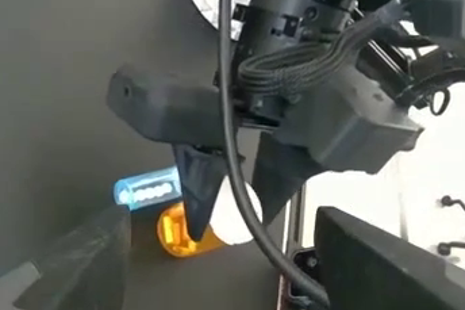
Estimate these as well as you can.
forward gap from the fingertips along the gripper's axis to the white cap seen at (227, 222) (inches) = 6
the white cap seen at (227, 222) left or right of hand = right
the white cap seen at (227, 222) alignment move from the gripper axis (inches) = 1 right / 3 down
